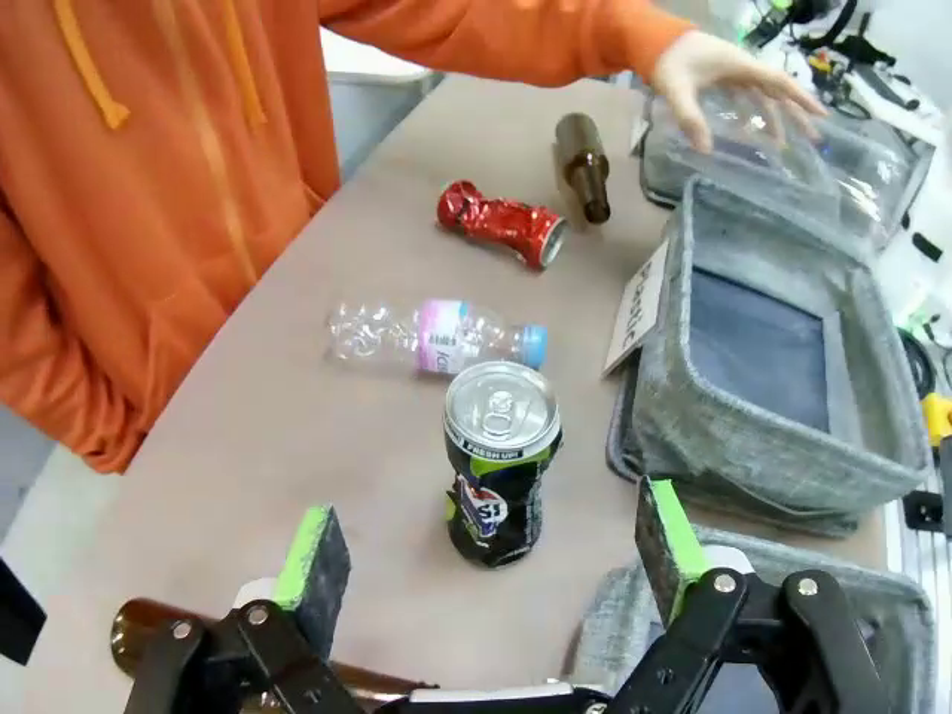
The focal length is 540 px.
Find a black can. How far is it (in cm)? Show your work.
Pixel: (500, 482)
Endpoints: (451, 465), (552, 460)
Span in pixels = sqrt((552 - 451)**2 + (465 - 460)**2) = 101 px
True span ~ 4.9 cm
Depth = focal length * true span / span in pixels = 540 * 4.9 / 101 = 26.2 cm
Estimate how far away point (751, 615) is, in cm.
8.6
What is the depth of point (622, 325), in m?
0.44
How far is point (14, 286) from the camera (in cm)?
32.9
